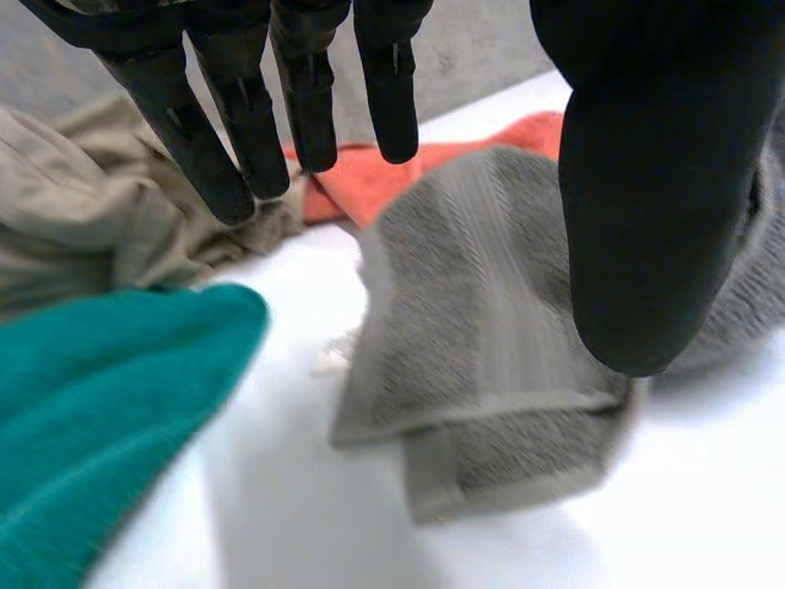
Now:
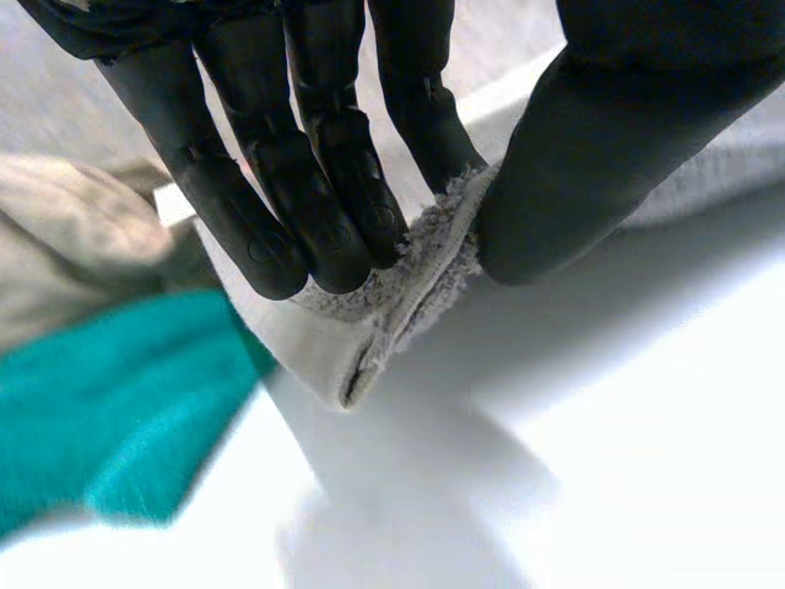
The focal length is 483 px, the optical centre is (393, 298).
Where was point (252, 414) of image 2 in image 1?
[189, 465]
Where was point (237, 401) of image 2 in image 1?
[174, 447]
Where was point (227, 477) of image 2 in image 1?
[147, 551]
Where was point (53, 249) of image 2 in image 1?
out of view
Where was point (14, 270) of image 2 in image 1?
out of view
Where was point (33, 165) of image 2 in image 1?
out of view
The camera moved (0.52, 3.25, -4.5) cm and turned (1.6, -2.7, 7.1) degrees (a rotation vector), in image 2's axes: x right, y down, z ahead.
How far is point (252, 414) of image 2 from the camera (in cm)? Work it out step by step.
In image 1: (189, 465)
Lens distortion: small
Corrected for the turn = (189, 465) rotated by (-1.6, 2.7, -7.1) degrees = (236, 500)
Shift in y = 500 − 414 = 86 px
Pixels from centre = 500 − 298 = 202 px
Depth = (focal length × move down − pixels from centre × move ahead) ÷ shift = (483 × 3.25 − 202 × (-4.5)) ÷ 86 = (1569.75 − (-909)) ÷ 86 = 2478.75 ÷ 86 = 28.8 cm
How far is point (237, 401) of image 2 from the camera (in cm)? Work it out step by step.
In image 1: (174, 447)
Lens distortion: small
Corrected for the turn = (174, 447) rotated by (-1.6, 2.7, -7.1) degrees = (219, 483)
Shift in y = 483 − 401 = 82 px
Pixels from centre = 483 − 298 = 185 px
Depth = (focal length × move down − pixels from centre × move ahead) ÷ shift = (483 × 3.25 − 185 × (-4.5)) ÷ 82 = (1569.75 − (-832.5)) ÷ 82 = 2402.25 ÷ 82 = 29.3 cm
